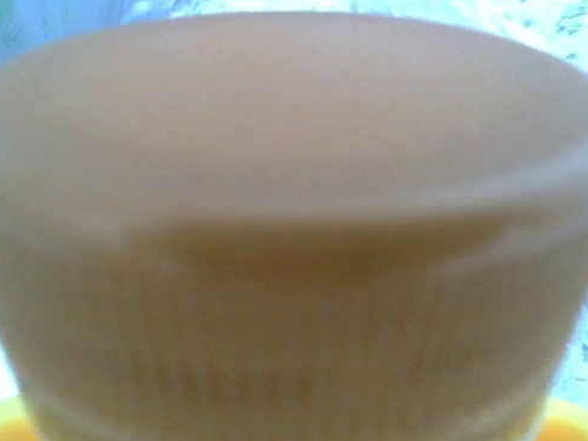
### What's the distance to the point at column 1, row 367 from the camera position? Roughly is fine. Write numbers in words.
Two hundred thirty-nine millimetres

### What is the direct line distance between the point at column 163, row 2 and the point at column 550, row 432? Roughly is fine. Write numbers in words.
Three hundred sixty-three millimetres

### Is the point at column 445, row 11 nearer than 200 millimetres to the camera or not? True or false?
False

### For this image, is the camera closer to the point at column 445, row 6 or not, when compared with the point at column 243, row 0? True or false?
False

### Depth-wise, which is further back, the point at column 550, row 432 or the point at column 163, row 2?
The point at column 163, row 2

